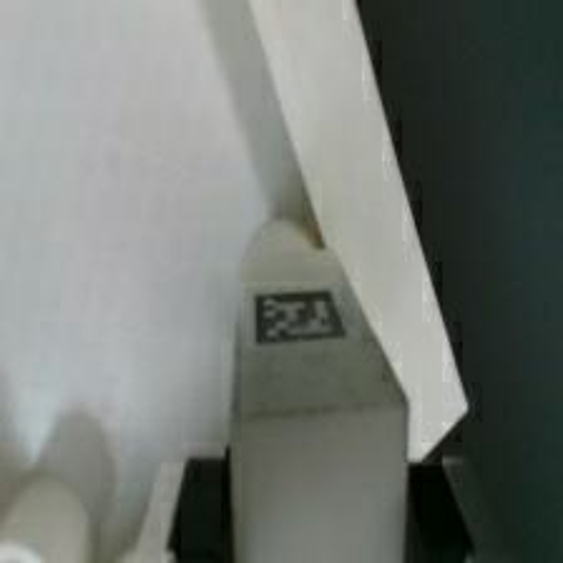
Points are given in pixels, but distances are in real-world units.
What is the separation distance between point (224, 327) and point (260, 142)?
4.3 centimetres

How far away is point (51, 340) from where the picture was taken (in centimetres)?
15.3

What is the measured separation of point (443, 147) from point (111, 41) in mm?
122

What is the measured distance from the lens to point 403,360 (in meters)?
0.132

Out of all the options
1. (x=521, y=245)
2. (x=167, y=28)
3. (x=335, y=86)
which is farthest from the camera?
(x=521, y=245)

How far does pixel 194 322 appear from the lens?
0.154 meters

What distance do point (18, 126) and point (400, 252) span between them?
135mm

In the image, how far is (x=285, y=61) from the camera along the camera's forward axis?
0.117 metres

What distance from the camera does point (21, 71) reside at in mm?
139

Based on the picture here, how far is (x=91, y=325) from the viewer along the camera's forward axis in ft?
0.501

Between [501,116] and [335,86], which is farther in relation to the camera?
[501,116]

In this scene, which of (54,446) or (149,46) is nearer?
(149,46)

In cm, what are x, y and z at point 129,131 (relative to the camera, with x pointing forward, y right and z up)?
(14.3, -5.6, 2.9)

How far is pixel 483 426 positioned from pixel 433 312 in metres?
0.060

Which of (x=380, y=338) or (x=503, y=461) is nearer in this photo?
(x=380, y=338)

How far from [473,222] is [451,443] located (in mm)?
54

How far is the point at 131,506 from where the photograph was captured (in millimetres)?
165

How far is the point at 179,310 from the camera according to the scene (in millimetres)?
153

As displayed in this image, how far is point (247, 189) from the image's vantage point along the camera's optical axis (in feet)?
0.485

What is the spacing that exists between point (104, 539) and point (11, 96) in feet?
0.338

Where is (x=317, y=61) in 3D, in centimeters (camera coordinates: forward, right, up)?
(11.7, 1.0, 3.6)

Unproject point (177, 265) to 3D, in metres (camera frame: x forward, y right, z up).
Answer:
(0.151, -0.041, 0.003)

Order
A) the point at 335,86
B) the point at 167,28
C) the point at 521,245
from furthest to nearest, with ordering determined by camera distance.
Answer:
the point at 521,245 > the point at 167,28 > the point at 335,86
